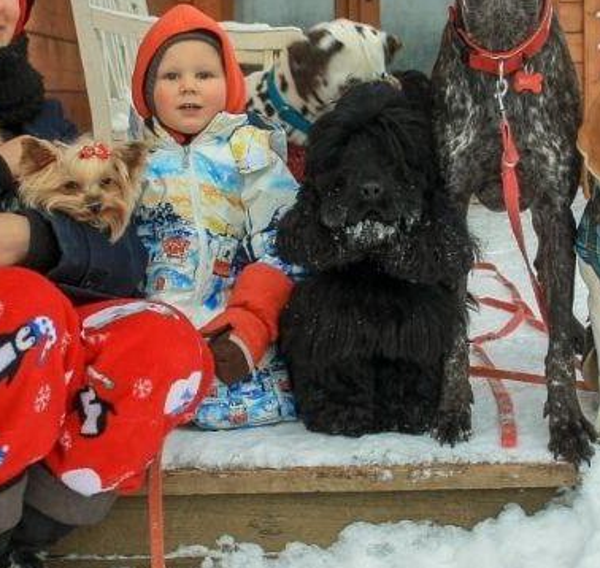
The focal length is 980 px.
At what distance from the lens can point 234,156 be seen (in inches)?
98.0

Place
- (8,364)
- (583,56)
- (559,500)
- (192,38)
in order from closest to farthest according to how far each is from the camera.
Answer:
1. (8,364)
2. (559,500)
3. (192,38)
4. (583,56)

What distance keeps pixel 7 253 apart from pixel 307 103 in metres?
1.38

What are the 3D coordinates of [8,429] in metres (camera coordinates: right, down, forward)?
(-0.50, 0.25, 1.74)

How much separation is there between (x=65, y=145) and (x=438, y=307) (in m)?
0.93

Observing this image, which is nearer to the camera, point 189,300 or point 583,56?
point 189,300

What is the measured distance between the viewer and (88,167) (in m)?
2.10

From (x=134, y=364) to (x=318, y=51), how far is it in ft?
5.05

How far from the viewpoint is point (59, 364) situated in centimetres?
181

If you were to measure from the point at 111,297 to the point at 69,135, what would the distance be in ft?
1.58

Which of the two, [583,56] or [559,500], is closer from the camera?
[559,500]

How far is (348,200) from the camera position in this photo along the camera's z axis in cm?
213

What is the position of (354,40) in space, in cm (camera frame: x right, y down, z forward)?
(17, -77, 310)

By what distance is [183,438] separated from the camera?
225cm

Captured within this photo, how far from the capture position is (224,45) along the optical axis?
8.46 ft

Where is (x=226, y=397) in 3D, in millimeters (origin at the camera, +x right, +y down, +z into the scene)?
(-171, 264, 2325)

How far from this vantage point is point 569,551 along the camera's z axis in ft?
6.60

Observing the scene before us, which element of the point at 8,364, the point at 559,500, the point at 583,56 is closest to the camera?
the point at 8,364

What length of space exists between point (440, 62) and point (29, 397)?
1294 mm

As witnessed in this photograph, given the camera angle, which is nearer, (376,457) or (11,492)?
(11,492)

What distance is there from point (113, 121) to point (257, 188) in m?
1.89

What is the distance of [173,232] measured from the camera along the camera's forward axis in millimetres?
2466

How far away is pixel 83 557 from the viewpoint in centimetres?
217
